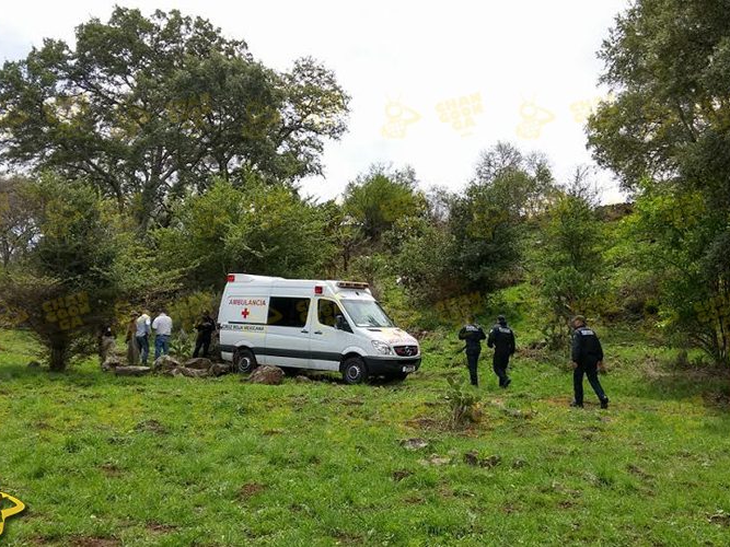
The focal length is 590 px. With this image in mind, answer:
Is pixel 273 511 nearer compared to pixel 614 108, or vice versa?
pixel 273 511

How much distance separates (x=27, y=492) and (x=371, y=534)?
3.84 meters

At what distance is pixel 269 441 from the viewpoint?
332 inches

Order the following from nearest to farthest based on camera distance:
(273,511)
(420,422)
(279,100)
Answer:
(273,511), (420,422), (279,100)

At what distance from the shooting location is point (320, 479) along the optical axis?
6862mm

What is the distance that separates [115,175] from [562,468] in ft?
103

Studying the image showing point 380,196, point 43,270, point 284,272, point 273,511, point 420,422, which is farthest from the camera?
point 380,196

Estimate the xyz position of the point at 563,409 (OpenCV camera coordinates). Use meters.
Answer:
(3.74, 2.57, 11.11)

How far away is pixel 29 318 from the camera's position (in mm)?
14165

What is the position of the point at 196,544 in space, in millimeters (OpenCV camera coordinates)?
(-1500, 2410, 5230)

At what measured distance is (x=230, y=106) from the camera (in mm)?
31261

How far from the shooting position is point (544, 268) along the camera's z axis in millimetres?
18172

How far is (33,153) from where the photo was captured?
3058 centimetres

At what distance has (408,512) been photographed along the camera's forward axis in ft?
19.1

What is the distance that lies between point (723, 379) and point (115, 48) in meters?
31.7

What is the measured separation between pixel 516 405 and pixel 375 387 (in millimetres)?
3392

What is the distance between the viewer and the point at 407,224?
33.9 meters

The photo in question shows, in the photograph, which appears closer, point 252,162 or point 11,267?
point 11,267

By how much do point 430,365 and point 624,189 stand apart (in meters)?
14.8

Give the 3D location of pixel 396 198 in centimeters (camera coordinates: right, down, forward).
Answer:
(224, -528, 4141)

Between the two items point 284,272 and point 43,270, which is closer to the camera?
point 43,270

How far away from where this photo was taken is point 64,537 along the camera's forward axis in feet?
17.5

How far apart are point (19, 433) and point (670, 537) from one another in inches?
334
